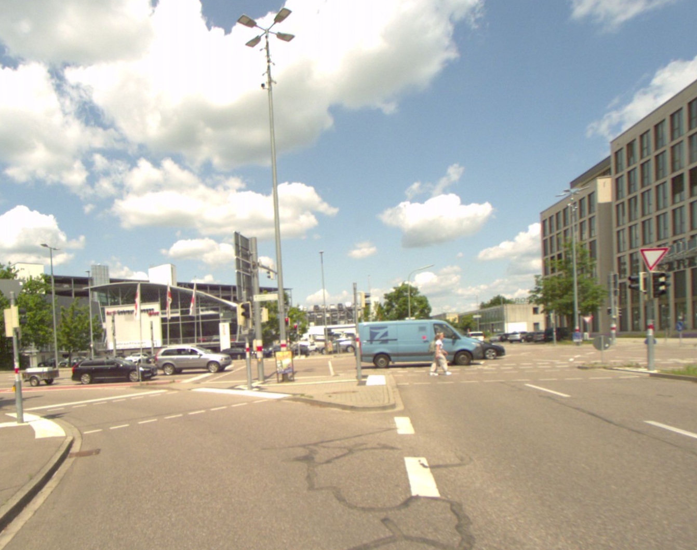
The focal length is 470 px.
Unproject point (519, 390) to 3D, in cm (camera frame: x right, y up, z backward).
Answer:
(453, -330, -1427)

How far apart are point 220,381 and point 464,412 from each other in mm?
14417

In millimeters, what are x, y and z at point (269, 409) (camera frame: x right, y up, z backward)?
(-2089, -3485, -11920)

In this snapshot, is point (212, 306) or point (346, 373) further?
point (212, 306)

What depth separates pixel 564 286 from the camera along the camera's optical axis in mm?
60031

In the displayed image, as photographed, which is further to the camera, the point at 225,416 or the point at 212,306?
the point at 212,306

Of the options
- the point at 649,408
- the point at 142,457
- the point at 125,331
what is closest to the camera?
the point at 142,457

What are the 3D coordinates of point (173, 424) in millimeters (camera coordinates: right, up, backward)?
(-4075, -3429, -10098)

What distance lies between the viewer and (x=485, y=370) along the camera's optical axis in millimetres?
22820

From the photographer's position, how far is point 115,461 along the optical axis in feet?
21.6

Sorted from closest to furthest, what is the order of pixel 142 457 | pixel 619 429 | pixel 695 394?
pixel 142 457, pixel 619 429, pixel 695 394

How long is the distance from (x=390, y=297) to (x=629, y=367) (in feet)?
125

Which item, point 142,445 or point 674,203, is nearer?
point 142,445

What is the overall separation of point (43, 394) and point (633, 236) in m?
74.0

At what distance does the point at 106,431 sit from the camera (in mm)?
9547

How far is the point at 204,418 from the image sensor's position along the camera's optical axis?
416 inches

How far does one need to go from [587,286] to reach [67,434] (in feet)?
197

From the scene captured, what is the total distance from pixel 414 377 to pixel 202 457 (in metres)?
14.0

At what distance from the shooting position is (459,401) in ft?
39.1

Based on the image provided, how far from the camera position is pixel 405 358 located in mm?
23621

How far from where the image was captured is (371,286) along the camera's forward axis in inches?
2268

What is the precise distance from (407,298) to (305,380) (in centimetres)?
4021

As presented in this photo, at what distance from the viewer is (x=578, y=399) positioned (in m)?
12.2
